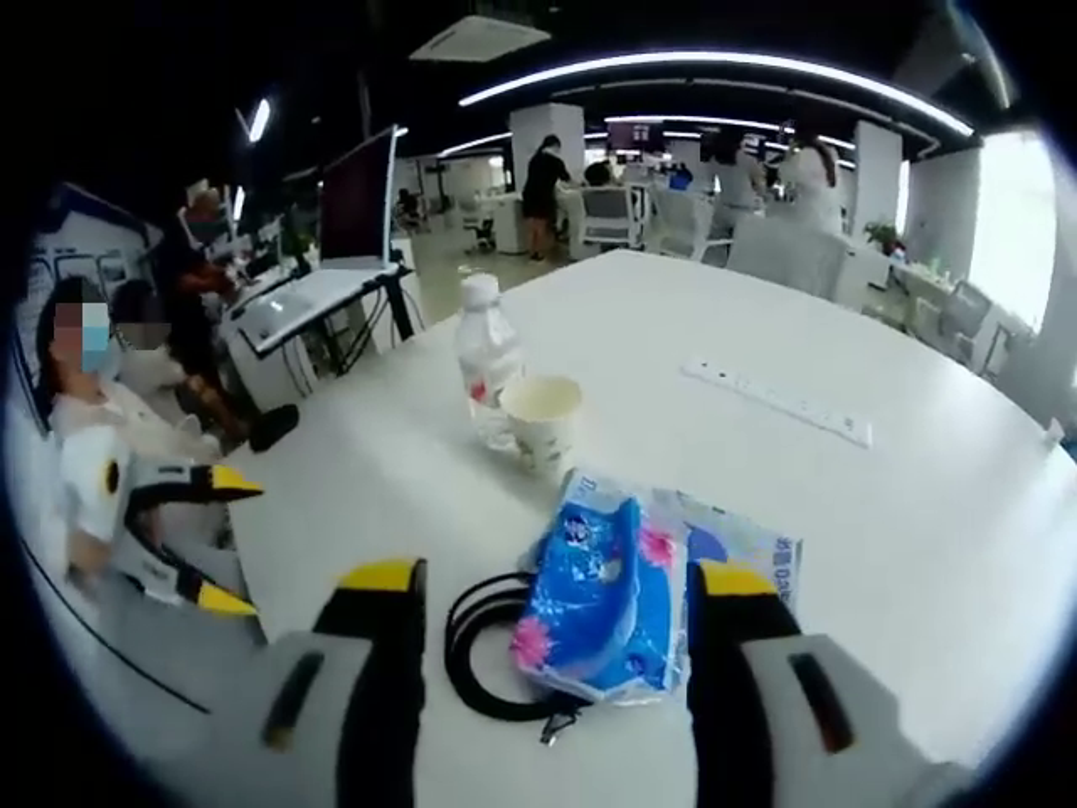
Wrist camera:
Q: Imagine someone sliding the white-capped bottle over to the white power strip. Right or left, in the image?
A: Right.
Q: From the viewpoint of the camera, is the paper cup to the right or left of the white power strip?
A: Left.
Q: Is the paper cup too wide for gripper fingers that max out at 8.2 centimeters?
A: Nope.
